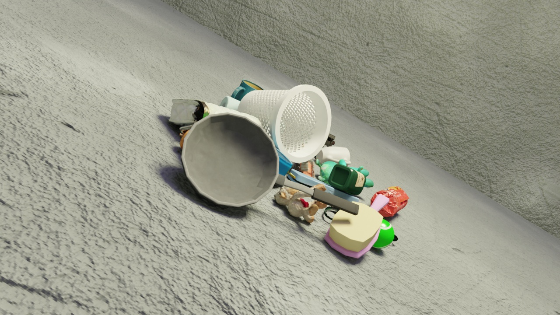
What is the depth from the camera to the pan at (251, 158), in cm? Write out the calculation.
Edge pixels: (226, 113), (354, 214)
Actual span parallel to the image plane ≈ 30.2 cm
Span in the image = √((354 − 226)² + (214 − 113)²) = 163 px
Focal length ≈ 400 px
Depth = focal length × actual span ÷ span in the image = 400 × 30.2 ÷ 163 = 74.1 cm
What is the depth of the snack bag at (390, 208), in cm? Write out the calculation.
Edge pixels: (378, 212), (402, 188)
Actual span parallel to the image plane ≈ 9.6 cm
Span in the image = √((402 − 378)² + (212 − 188)²) = 34 px
Depth = focal length × actual span ÷ span in the image = 400 × 9.6 ÷ 34 = 112.9 cm
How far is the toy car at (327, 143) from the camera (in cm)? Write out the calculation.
Edge pixels: (330, 133), (315, 158)
Actual span parallel to the image plane ≈ 9.5 cm
Span in the image = √((330 − 315)² + (158 − 133)²) = 29 px
Depth = focal length × actual span ÷ span in the image = 400 × 9.5 ÷ 29 = 131.0 cm
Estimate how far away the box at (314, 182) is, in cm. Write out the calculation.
Edge pixels: (288, 172), (359, 200)
Actual span parallel to the image plane ≈ 19.6 cm
Span in the image = √((359 − 288)² + (200 − 172)²) = 76 px
Depth = focal length × actual span ÷ span in the image = 400 × 19.6 ÷ 76 = 103.2 cm
